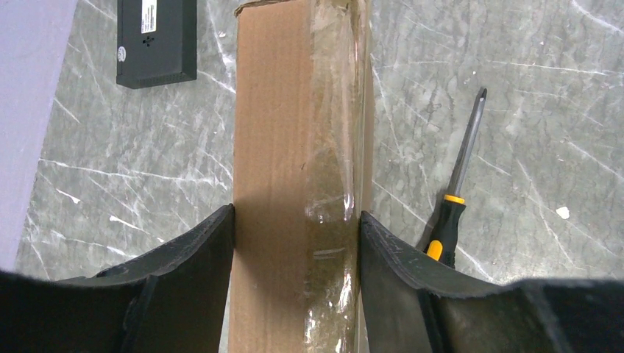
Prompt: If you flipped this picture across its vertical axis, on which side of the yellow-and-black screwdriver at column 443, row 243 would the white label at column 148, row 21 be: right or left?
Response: right

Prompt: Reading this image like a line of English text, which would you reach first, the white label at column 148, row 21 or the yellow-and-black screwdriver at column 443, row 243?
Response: the white label

